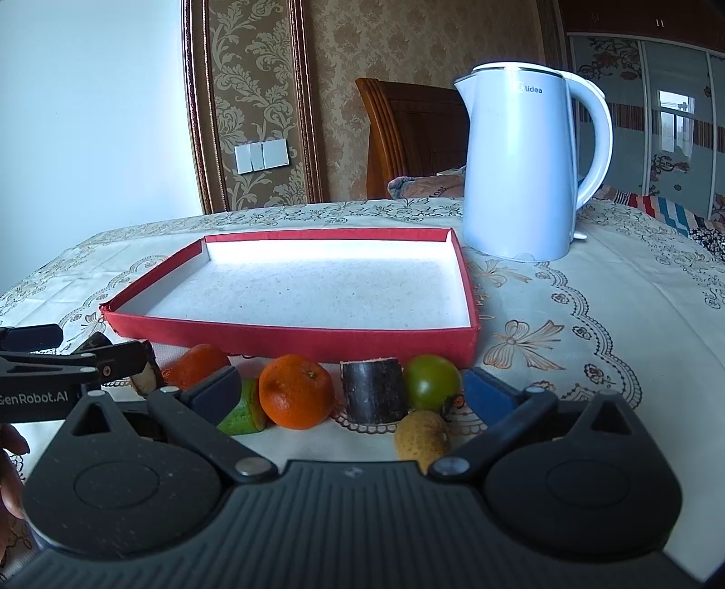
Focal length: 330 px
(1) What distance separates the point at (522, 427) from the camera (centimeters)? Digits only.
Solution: 6.7
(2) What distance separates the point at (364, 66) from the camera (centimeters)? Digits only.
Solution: 114.7
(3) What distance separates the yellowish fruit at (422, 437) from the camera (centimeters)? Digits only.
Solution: 14.5
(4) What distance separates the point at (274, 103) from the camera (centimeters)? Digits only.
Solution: 95.8
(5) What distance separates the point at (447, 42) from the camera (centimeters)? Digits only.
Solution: 134.6
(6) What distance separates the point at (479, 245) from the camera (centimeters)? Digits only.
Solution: 39.2
